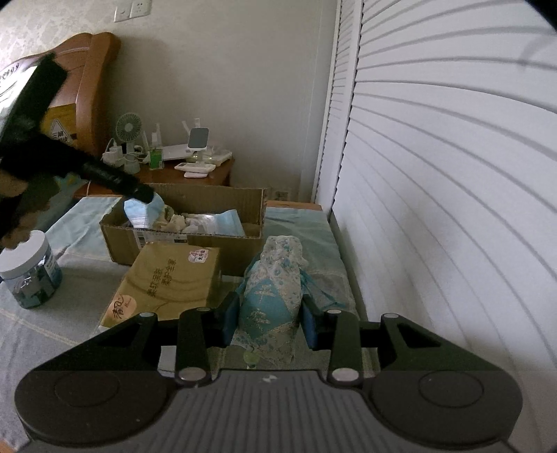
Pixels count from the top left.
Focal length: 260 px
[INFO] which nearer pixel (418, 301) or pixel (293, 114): pixel (418, 301)
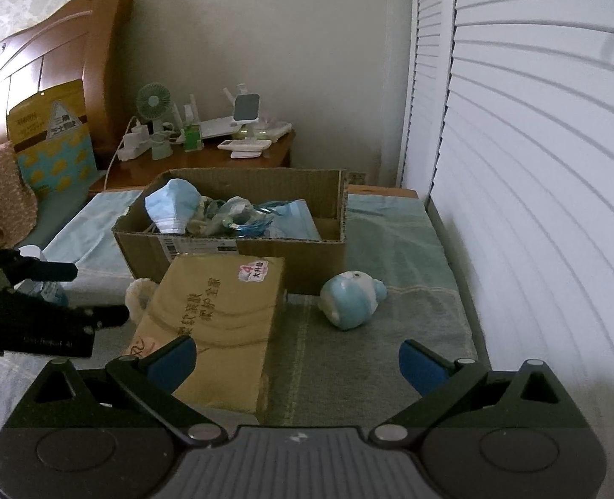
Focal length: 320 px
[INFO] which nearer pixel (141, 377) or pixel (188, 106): pixel (141, 377)
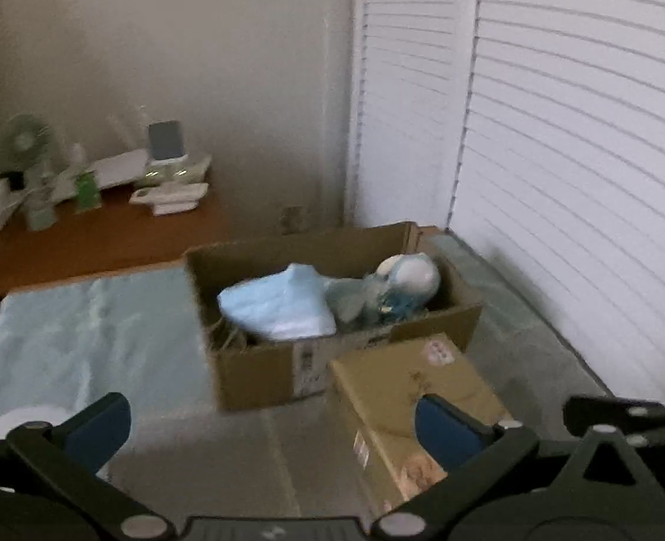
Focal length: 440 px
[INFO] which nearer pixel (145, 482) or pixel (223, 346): pixel (145, 482)
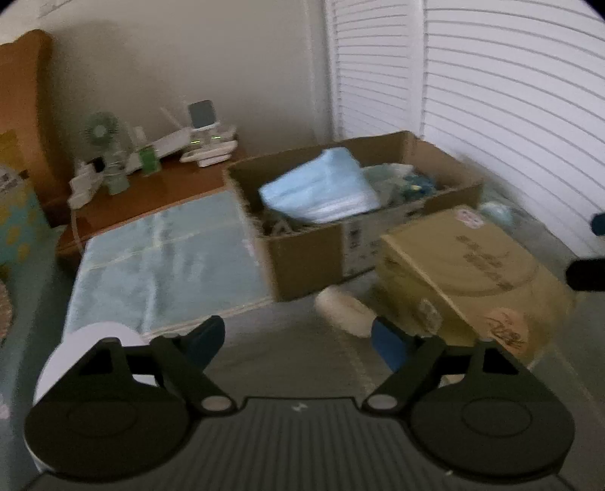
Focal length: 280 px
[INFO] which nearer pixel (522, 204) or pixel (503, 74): pixel (503, 74)
